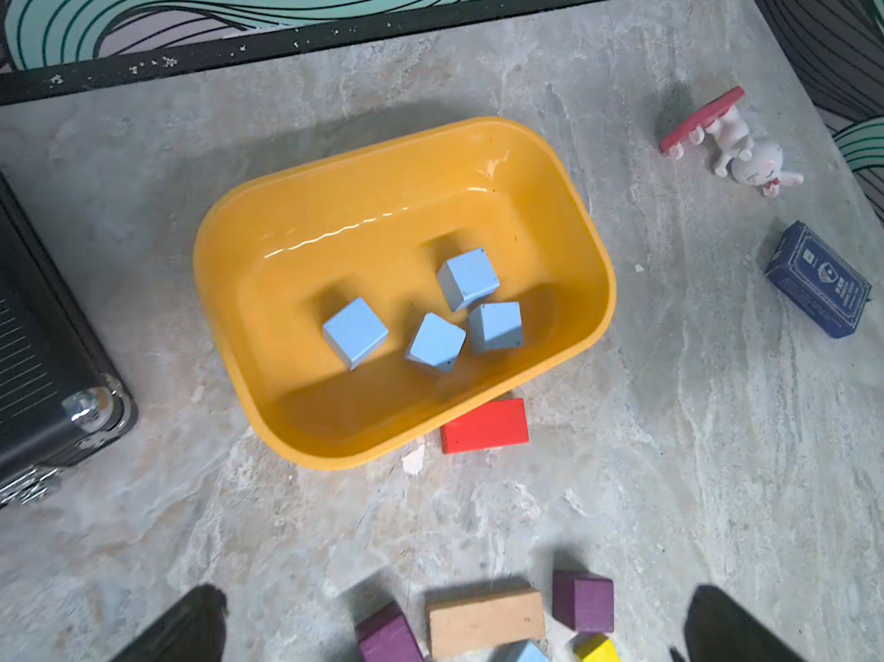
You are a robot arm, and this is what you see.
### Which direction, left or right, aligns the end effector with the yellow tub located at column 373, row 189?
left

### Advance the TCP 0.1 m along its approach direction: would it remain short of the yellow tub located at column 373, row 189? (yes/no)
yes

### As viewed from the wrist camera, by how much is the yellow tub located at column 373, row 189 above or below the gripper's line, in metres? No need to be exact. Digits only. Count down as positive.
-0.03

